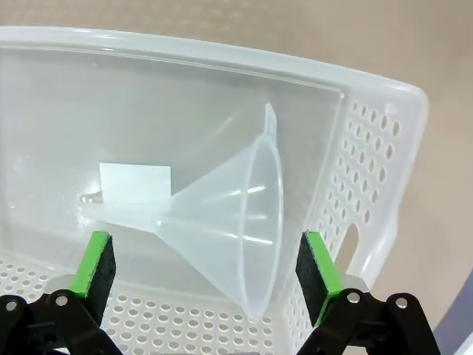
Measured end to end, the small white slip at (135, 181) is approximately 5.1 centimeters.
